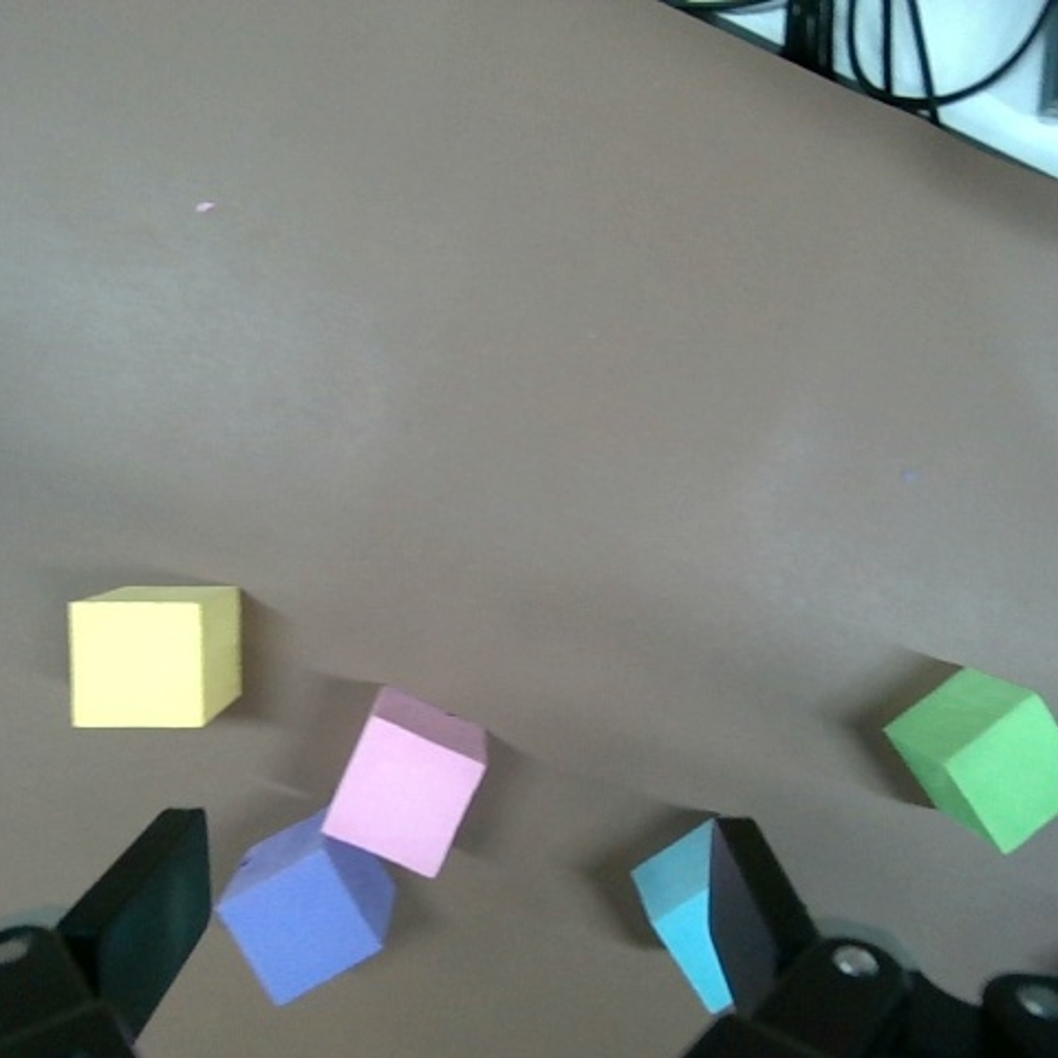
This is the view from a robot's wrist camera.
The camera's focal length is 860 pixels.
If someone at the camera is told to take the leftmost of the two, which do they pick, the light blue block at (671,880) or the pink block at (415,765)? The pink block.
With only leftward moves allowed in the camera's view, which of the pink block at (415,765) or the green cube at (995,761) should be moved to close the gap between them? The green cube.
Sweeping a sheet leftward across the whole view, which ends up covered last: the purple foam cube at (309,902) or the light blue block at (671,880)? The purple foam cube.
